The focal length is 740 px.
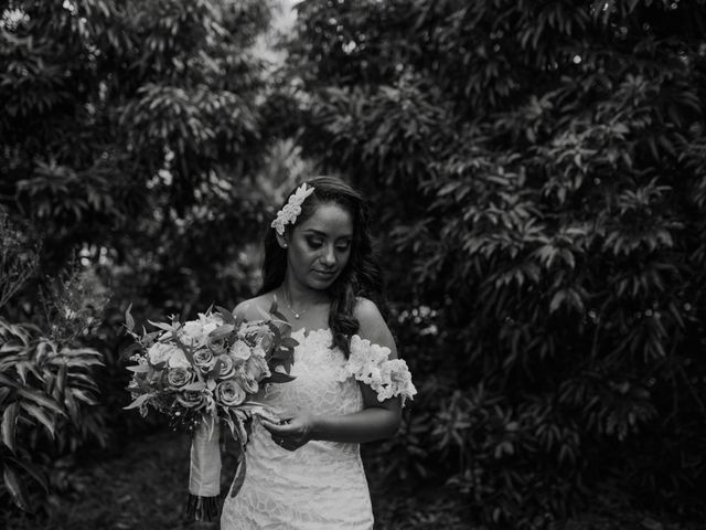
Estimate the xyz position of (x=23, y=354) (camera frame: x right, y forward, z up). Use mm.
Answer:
(-1501, 3367, -410)

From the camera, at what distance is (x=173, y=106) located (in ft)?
15.6

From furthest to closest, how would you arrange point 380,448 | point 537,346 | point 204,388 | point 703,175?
1. point 380,448
2. point 537,346
3. point 703,175
4. point 204,388

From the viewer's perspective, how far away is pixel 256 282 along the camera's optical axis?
666 centimetres

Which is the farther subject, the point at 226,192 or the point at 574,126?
the point at 226,192

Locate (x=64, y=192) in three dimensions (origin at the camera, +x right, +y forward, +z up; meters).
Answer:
(-1.88, 4.82, 0.47)

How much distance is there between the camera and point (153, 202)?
590cm

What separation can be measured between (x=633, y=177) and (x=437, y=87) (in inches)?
62.8

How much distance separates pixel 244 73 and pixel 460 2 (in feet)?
6.19

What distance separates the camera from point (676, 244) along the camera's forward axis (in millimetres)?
3980

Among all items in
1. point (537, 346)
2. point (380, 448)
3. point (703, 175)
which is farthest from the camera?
point (380, 448)

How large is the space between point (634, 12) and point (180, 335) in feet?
10.4

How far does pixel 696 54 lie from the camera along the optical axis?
13.4 ft

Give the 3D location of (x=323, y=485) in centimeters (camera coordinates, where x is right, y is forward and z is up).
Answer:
(-10, 250, -74)

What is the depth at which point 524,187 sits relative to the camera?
437cm

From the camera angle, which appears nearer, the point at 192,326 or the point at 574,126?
the point at 192,326

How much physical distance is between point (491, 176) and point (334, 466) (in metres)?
2.25

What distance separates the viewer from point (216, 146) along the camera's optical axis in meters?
5.46

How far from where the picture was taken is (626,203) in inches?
150

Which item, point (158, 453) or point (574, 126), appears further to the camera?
point (158, 453)

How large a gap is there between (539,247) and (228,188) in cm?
300

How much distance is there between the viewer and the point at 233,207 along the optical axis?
6098 millimetres

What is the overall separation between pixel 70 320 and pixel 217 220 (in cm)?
260
